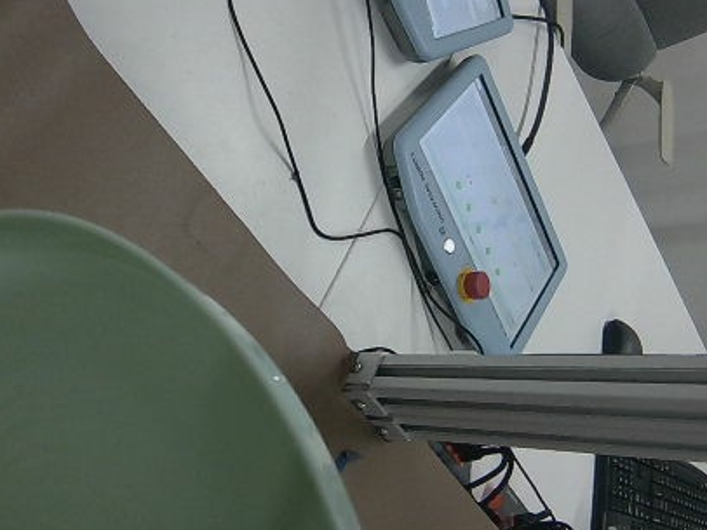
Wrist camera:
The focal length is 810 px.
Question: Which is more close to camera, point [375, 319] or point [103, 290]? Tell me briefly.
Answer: Point [103, 290], I think.

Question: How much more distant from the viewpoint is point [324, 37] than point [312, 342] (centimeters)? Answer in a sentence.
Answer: I'd say 19.9cm.

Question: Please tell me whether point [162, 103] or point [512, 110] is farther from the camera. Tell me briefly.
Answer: Probably point [512, 110].

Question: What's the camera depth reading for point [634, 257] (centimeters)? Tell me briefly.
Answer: Approximately 128.8cm.

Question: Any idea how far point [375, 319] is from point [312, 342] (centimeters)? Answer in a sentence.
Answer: The distance is about 22.9cm.

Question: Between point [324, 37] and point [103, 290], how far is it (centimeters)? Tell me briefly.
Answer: Around 58.8cm, point to point.

